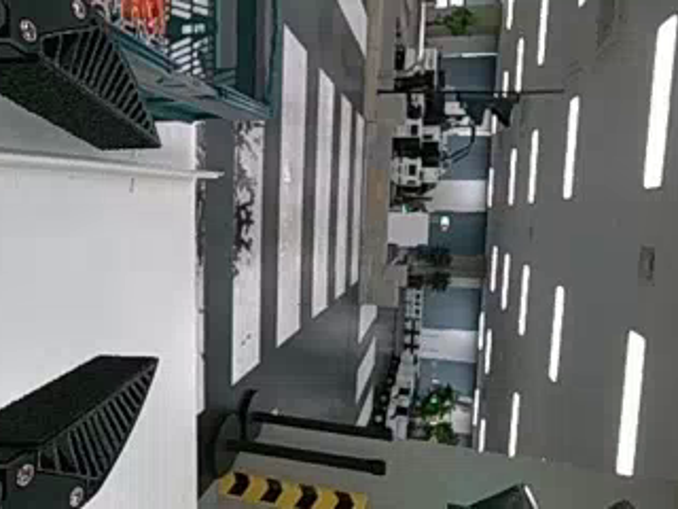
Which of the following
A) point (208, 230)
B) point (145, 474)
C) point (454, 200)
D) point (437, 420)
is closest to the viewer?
point (145, 474)

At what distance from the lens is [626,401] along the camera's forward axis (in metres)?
3.84

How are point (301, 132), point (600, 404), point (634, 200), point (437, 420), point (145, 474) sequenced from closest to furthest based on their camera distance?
point (145, 474)
point (301, 132)
point (634, 200)
point (600, 404)
point (437, 420)

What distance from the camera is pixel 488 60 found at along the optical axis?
1315.2 cm

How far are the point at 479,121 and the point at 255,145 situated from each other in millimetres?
4416

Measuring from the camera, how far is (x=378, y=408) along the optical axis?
946.8 cm

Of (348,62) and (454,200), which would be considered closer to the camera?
(348,62)

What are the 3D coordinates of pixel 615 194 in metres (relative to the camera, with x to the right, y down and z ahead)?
(2.600, -0.571, 4.436)

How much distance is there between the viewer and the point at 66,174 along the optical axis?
412mm

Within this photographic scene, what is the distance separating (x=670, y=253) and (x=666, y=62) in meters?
1.44

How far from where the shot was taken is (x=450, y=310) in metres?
14.13

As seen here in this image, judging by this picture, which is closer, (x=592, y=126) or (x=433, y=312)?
(x=592, y=126)

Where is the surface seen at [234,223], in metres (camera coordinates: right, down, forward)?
(-0.576, -0.168, 2.492)

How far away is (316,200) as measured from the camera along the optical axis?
4.13 m

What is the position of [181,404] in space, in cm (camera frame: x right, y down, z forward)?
(-21.9, 20.8, 62.7)

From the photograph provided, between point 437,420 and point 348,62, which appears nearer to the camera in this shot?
point 348,62

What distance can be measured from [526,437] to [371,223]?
4179 mm

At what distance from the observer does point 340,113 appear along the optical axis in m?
4.80

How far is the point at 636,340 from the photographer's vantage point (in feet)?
12.31

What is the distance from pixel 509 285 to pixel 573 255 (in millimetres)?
4358

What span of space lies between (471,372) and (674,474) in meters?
11.12

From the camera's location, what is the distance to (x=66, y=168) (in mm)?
397

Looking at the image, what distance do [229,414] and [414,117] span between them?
297.82 inches
